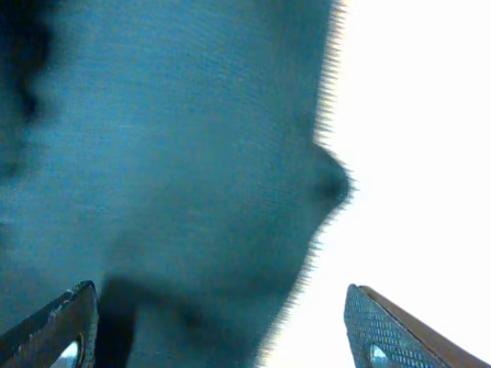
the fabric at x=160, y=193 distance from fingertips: 0.056 m
